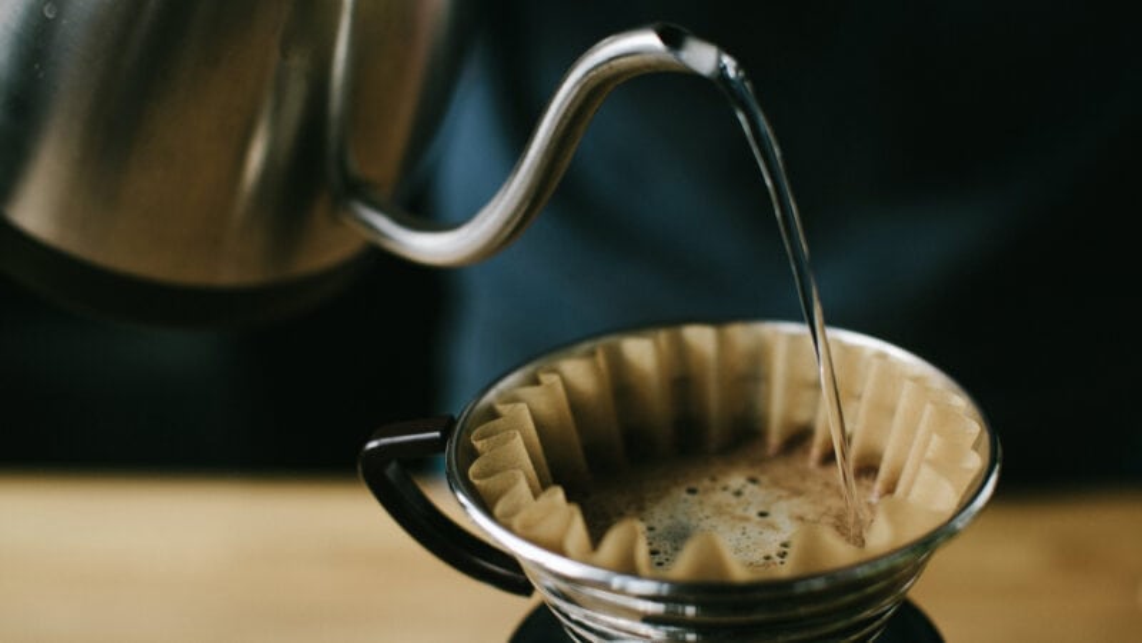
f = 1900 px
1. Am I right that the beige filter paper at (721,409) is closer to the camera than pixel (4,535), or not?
yes
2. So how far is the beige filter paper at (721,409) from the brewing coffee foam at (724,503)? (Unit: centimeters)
~2.3 centimeters
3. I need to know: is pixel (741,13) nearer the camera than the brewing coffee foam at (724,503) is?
no
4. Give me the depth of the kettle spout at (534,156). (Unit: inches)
~15.2 inches
